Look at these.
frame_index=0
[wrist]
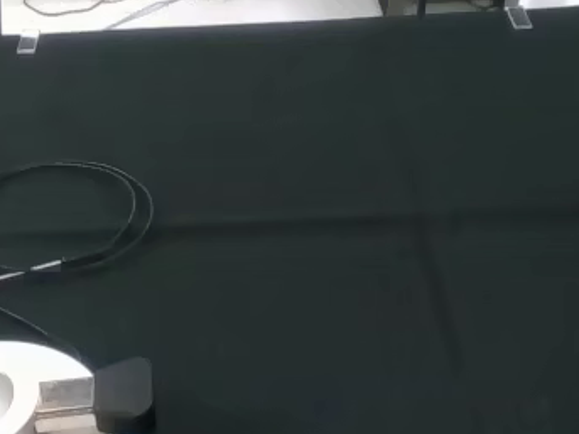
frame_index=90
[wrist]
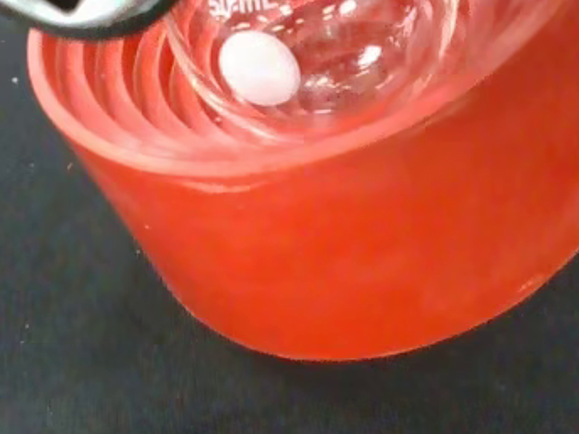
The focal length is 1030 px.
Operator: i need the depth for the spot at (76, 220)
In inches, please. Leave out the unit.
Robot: 8.7
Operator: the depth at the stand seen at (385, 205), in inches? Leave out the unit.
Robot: 5.8
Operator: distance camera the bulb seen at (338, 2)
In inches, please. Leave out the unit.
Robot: 6.5
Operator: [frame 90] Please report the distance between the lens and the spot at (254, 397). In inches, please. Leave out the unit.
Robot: 7.0
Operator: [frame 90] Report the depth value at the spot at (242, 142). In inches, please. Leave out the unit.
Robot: 6.4
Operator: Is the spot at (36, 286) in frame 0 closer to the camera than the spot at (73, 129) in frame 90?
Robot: No.
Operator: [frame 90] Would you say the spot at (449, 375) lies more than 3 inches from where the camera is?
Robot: Yes.
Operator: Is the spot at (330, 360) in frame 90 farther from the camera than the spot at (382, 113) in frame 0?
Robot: No.
